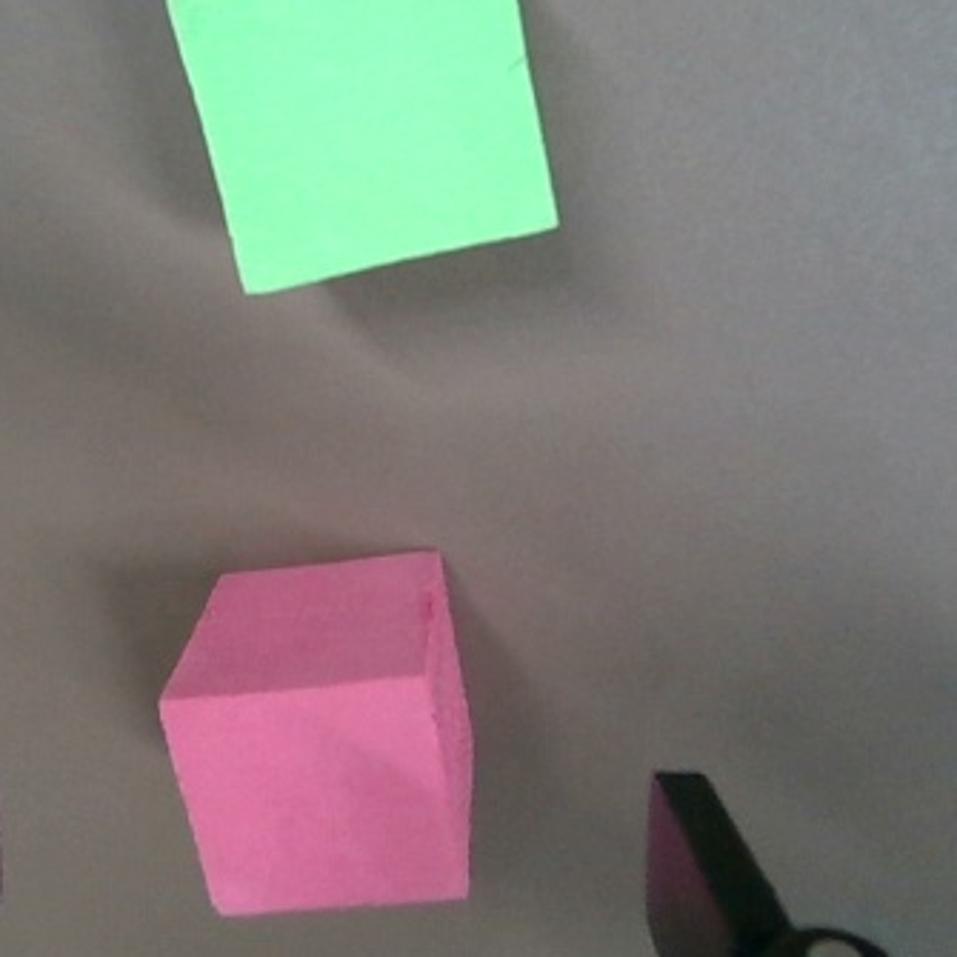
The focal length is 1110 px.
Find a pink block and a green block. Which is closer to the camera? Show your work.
Pink block: pixel (312, 709), depth ≈ 23.5 cm
Green block: pixel (349, 52), depth ≈ 19.2 cm
Comparison: 19.2 < 23.5
Answer: green block
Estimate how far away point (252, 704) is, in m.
0.236
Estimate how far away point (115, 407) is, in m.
0.282
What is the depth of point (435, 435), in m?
0.277
